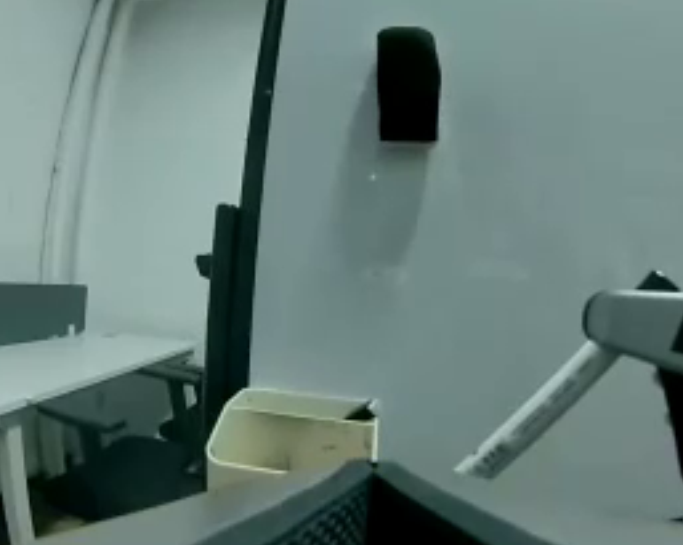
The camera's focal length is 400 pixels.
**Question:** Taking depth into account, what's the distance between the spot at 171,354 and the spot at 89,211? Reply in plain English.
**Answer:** Around 0.966 m.

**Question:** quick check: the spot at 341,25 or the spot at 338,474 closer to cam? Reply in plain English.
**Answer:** I'd say the spot at 338,474.

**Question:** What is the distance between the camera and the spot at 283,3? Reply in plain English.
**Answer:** Approximately 0.371 m.

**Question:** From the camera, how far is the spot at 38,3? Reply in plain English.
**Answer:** 1.431 m from the camera.

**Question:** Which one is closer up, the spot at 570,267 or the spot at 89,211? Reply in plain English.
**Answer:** The closer one is the spot at 570,267.

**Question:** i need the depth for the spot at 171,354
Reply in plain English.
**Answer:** That's 1.728 m.

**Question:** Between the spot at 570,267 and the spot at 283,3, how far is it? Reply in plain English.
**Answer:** Just about 0.390 m.

